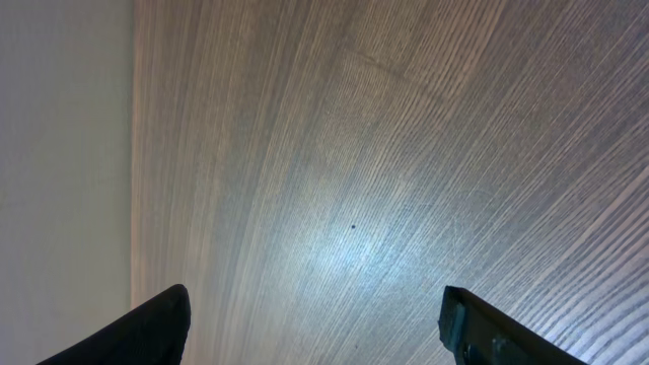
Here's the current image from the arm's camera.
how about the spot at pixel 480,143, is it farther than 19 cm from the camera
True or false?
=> True
